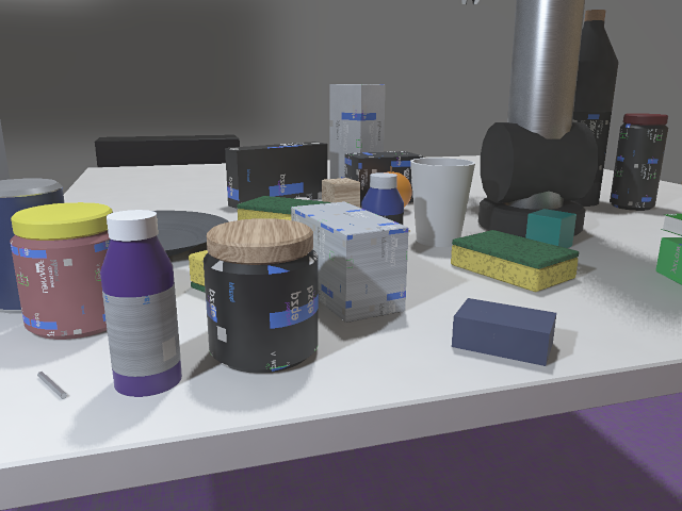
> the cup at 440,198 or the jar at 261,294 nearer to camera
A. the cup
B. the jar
B.
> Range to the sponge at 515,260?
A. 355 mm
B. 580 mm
B.
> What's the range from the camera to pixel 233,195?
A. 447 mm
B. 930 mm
B.
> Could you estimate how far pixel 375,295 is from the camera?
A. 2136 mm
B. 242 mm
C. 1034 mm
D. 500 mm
D.
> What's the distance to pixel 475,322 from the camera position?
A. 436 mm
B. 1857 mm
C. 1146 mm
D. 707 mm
A.
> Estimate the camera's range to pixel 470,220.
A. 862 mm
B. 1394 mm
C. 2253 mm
A.
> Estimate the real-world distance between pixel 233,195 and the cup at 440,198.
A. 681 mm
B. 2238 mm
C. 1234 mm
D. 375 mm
D.
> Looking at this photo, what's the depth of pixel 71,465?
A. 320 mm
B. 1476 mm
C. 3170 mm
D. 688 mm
A.
